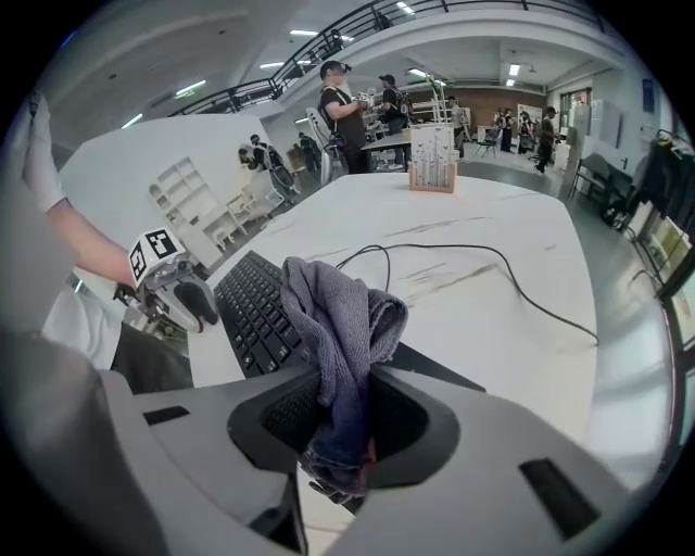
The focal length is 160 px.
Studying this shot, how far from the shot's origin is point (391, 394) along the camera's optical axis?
0.238 ft

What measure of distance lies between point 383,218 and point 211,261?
3293mm

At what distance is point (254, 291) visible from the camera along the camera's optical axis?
0.231m

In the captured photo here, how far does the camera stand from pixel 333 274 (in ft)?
0.374

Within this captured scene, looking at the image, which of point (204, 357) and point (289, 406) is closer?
point (289, 406)

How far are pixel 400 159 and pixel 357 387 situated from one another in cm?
389.4

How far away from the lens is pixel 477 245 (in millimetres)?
179

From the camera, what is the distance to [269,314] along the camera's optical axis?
194mm

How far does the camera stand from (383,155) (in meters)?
3.133

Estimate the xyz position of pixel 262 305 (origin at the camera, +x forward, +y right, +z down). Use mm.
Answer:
(205, -116, 32)

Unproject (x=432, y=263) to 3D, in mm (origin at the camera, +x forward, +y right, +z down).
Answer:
(187, 104, -23)

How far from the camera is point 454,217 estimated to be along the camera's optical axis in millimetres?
230

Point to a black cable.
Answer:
(509,269)

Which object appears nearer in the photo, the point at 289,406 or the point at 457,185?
the point at 289,406

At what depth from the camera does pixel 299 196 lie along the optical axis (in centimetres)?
324.3

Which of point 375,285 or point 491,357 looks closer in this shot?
point 491,357

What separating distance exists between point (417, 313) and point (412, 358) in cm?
5.2

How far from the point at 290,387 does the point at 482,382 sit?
0.142 metres
